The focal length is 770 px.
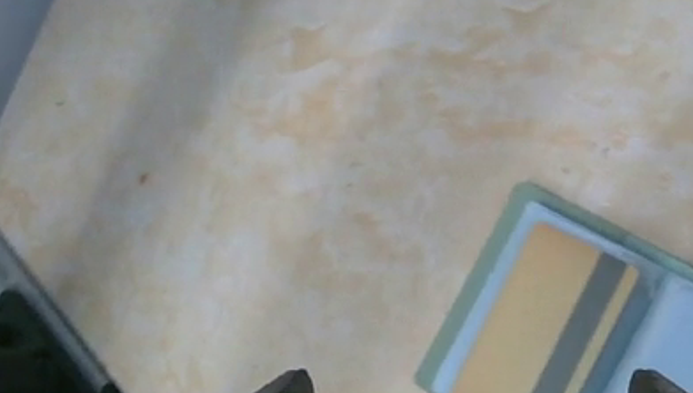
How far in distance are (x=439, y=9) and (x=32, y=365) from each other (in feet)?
1.154

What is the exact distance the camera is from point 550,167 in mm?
333

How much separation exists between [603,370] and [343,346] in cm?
14.8

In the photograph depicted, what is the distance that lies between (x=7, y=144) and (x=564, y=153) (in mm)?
527

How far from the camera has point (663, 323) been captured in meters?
0.268

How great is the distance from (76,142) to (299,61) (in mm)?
234

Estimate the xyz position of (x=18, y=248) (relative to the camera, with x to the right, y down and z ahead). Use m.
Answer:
(-0.249, 0.043, 0.647)

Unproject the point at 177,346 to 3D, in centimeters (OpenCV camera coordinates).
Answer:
(-10.0, 9.1, 48.1)

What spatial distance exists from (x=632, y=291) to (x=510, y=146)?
10.0cm

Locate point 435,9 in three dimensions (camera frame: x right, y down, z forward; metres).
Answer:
(0.048, -0.096, 0.407)

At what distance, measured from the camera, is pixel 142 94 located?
0.579 m

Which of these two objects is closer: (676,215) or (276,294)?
(676,215)

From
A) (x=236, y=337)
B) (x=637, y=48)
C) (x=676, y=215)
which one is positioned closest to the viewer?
(x=676, y=215)

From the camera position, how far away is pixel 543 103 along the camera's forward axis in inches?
13.59

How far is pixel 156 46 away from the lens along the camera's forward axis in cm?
58.3

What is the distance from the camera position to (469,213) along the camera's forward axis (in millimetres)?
357

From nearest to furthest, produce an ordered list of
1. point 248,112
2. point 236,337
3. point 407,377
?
1. point 407,377
2. point 236,337
3. point 248,112

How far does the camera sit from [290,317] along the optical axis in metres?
0.420

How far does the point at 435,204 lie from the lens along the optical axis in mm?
372

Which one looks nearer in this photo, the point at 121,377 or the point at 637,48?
the point at 637,48

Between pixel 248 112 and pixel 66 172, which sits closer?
pixel 248 112

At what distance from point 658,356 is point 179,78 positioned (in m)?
0.390

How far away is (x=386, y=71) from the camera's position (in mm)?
420
